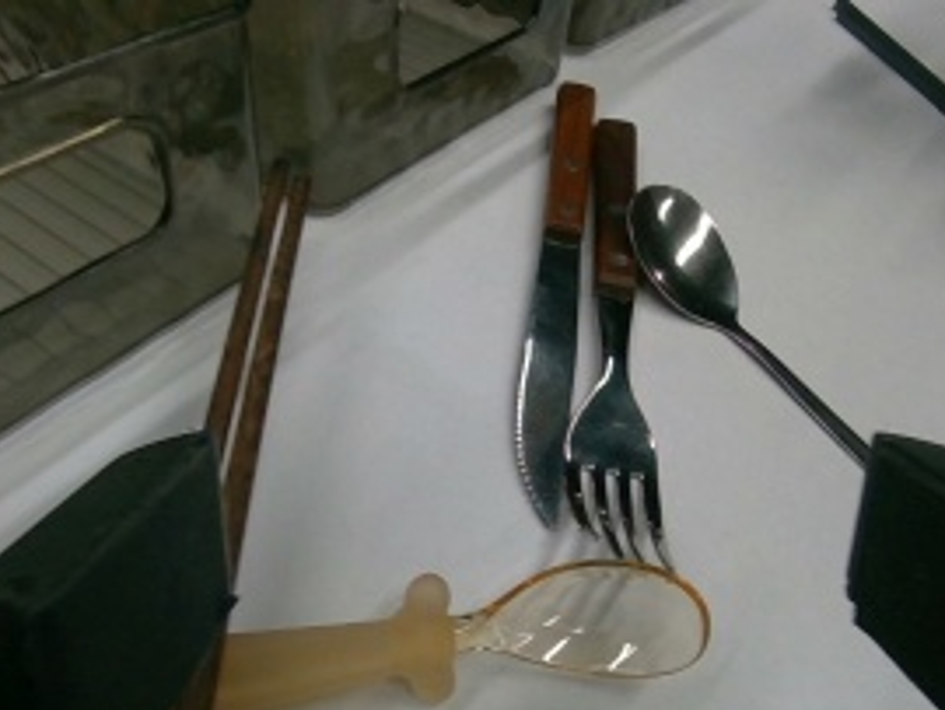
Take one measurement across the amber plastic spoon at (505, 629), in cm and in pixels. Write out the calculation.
True span ~ 10.4 cm
Edge pixels: (225, 661), (705, 607)
Span in pixels = sqrt((705 - 225)**2 + (661 - 607)**2) = 483 px
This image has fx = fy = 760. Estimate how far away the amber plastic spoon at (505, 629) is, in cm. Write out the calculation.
Depth = focal length * true span / span in pixels = 760 * 10.4 / 483 = 16.4 cm
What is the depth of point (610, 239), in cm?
24.0
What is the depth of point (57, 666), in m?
0.062
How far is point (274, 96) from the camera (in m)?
0.222
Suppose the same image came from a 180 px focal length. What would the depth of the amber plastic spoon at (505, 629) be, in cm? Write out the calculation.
Depth = focal length * true span / span in pixels = 180 * 10.4 / 483 = 3.9 cm
